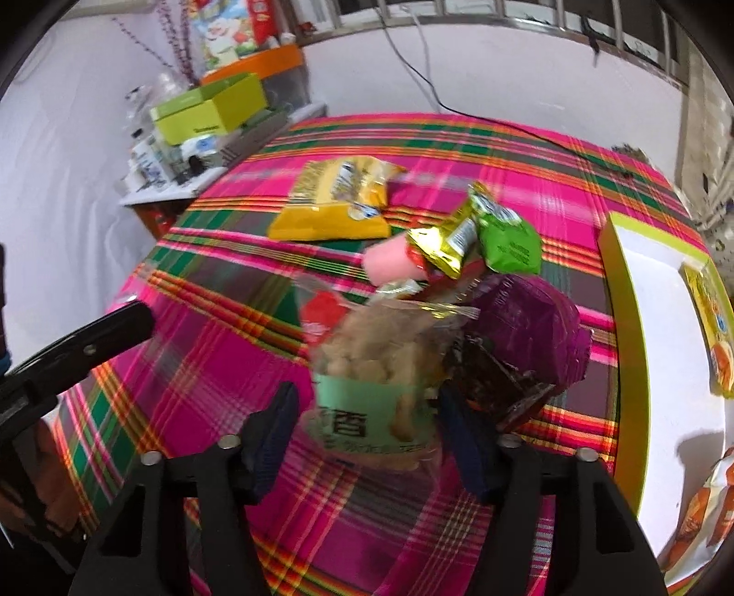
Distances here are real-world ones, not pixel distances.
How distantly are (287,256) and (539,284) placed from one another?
200 mm

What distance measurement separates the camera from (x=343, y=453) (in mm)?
101

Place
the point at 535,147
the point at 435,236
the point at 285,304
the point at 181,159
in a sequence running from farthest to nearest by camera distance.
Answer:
the point at 181,159, the point at 535,147, the point at 285,304, the point at 435,236

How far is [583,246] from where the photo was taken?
183mm

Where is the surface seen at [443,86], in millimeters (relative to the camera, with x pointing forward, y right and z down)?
(507, 189, -549)

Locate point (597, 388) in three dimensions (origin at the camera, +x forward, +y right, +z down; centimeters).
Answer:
(12.3, 13.9, 4.6)

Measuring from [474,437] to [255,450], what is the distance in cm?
6.6

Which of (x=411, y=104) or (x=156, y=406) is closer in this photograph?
(x=156, y=406)

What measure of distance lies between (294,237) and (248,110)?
48.3 centimetres

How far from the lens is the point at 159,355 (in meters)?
0.205

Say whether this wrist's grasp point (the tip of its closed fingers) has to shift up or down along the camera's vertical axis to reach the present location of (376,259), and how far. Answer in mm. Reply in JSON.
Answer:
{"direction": "up", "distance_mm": 70}

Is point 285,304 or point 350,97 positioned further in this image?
point 350,97

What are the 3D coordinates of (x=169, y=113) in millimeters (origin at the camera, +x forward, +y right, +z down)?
(407, -452, -458)

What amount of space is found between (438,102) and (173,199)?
26.84 inches

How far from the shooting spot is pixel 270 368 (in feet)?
0.579

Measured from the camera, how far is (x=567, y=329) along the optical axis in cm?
8.8

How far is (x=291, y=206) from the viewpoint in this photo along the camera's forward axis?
0.713 feet

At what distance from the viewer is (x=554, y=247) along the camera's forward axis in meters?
0.189

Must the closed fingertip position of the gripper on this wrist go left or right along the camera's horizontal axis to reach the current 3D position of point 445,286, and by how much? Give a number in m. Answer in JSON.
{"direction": "right", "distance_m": 0.043}

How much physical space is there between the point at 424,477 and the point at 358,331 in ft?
0.275

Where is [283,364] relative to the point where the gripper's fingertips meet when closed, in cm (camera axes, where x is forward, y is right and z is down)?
(4.7, -5.5, -0.2)

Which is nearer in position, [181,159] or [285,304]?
[285,304]

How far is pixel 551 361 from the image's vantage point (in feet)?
0.285

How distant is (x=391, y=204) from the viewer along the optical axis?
25.3 centimetres

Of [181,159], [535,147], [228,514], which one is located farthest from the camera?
[181,159]

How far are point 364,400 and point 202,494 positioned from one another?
6.1cm

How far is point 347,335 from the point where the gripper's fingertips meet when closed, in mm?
35
